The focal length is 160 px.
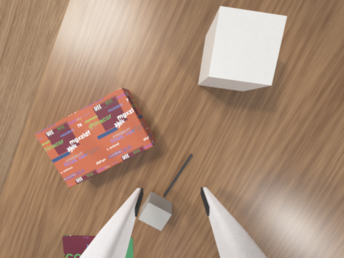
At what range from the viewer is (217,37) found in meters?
0.112

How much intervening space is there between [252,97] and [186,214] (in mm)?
153

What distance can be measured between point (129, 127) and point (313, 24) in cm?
20.7

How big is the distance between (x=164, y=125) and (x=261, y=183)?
0.130m

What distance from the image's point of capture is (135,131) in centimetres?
14.5

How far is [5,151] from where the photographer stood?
1073 mm

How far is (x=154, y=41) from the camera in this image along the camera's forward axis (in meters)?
0.157

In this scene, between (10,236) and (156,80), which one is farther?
(10,236)

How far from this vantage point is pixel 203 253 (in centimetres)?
19.3

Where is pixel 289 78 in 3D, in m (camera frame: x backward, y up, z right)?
(-0.162, 0.052, 0.123)

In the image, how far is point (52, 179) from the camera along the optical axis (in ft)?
0.588

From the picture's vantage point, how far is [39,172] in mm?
178

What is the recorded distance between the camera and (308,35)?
6.15 inches

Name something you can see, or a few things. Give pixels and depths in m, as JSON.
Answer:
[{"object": "box", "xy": [97, 137], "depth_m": 0.146}, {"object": "block", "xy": [156, 211], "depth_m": 0.162}, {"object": "cube", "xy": [241, 49], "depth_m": 0.113}]

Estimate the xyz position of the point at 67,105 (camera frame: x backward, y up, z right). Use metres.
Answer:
(-0.167, 0.026, -0.112)

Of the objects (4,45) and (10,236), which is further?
(4,45)

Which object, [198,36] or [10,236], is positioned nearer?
[198,36]

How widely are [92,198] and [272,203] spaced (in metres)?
0.211
